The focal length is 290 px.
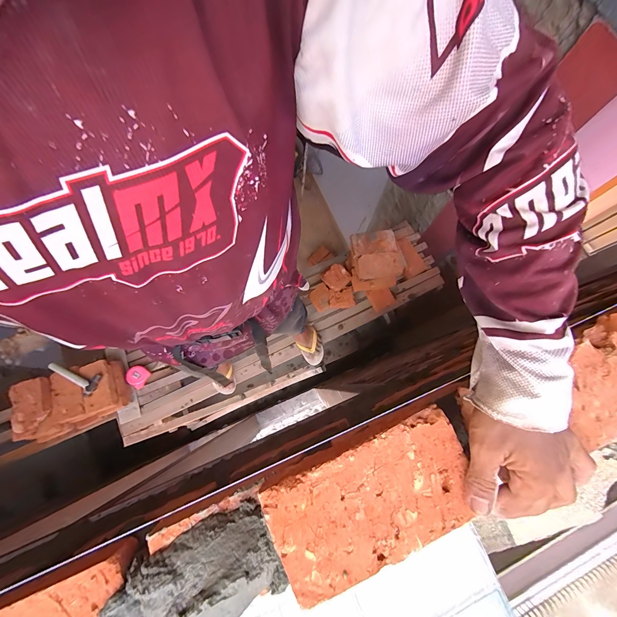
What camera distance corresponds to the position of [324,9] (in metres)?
0.160

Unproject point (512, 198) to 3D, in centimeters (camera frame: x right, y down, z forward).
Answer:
(16.1, -8.7, 22.8)

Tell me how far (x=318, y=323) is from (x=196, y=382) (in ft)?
2.172

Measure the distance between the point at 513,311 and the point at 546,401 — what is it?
74 mm

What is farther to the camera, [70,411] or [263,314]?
[70,411]

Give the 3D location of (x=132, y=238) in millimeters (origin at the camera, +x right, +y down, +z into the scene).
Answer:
(-115, -46, 189)

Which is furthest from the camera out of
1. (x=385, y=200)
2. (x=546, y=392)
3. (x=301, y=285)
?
(x=385, y=200)

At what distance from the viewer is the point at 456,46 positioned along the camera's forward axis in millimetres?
186

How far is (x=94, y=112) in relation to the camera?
13.4 cm

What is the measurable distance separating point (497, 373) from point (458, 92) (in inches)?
8.61

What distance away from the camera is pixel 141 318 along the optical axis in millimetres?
298

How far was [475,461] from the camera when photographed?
0.249m

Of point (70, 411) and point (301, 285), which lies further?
point (70, 411)

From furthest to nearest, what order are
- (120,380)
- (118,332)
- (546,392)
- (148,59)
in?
(120,380) > (118,332) > (546,392) > (148,59)

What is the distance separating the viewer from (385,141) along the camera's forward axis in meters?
0.241

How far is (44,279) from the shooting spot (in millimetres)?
193

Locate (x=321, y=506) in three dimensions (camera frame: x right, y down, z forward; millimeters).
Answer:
(12, 174, 255)

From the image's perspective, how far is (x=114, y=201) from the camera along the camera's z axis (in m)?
0.164

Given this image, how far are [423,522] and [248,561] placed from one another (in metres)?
0.174

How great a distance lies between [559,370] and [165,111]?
1.048 ft

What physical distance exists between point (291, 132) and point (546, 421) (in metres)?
0.305

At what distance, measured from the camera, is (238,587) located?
0.900 feet
